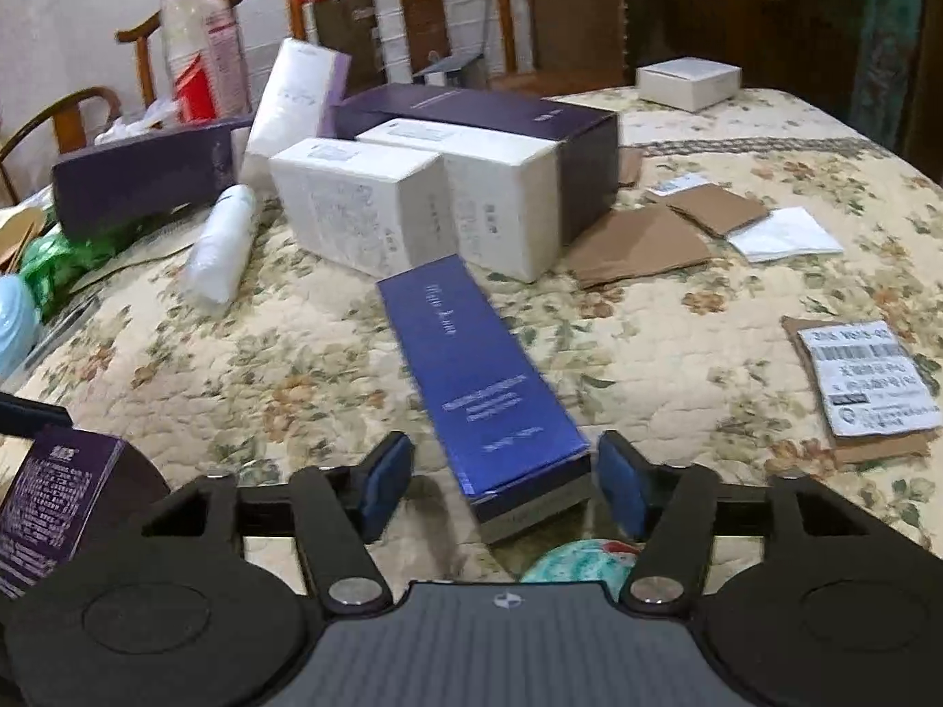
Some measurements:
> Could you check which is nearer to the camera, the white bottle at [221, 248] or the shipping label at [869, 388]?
The shipping label sits closer.
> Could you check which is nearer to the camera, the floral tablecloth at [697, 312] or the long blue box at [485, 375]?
The long blue box sits closer.
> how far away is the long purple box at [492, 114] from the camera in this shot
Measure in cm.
25.4 cm or so.
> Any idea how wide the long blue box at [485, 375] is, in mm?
About 30 mm.
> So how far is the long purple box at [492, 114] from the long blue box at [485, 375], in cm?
roughly 17.1 cm
